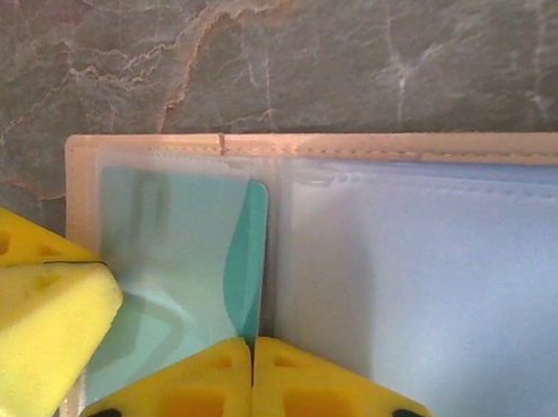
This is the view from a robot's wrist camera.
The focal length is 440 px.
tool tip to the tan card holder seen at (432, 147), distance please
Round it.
6 cm
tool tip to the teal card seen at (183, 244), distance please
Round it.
3 cm
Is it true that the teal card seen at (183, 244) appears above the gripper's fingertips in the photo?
yes
